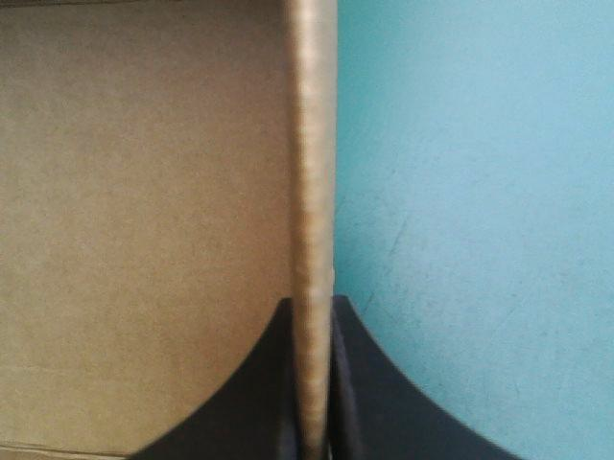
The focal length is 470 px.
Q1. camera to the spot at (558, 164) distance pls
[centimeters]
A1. 32.3 centimeters

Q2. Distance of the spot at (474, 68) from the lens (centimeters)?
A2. 35.3 centimeters

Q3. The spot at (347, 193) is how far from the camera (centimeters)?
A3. 34.1 centimeters

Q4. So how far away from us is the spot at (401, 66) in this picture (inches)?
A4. 14.3 inches

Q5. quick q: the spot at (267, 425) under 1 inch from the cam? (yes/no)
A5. no

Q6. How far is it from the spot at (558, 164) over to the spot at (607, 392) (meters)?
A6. 0.144 meters

